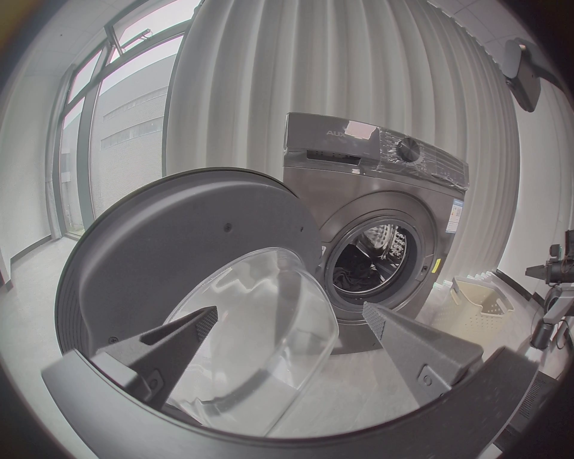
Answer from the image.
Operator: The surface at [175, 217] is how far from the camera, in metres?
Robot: 0.090 metres
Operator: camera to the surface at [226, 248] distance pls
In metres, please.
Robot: 0.130 metres
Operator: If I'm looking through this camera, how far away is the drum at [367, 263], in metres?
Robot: 0.648 metres
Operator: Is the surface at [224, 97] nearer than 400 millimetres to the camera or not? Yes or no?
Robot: no
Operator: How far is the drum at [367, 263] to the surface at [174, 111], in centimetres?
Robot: 124.5 centimetres
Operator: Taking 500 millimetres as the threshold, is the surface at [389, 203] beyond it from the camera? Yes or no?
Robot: no
